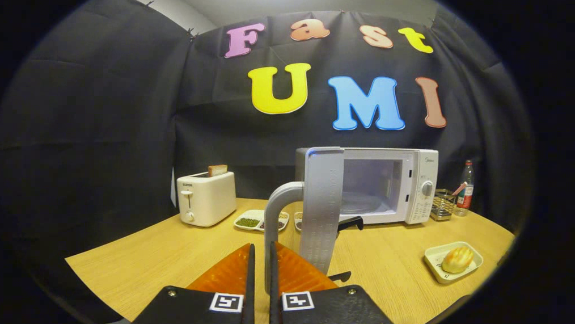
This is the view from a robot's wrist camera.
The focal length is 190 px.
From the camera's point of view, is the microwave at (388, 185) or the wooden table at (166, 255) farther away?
The microwave.
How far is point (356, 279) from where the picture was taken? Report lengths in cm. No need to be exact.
Roughly 24 cm.
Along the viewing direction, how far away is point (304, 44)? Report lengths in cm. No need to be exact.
Roughly 80 cm.
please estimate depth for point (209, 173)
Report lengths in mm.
Roughly 523 mm.
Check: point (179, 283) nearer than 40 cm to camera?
Yes.
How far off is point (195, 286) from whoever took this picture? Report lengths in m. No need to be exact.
Roughly 0.07 m.
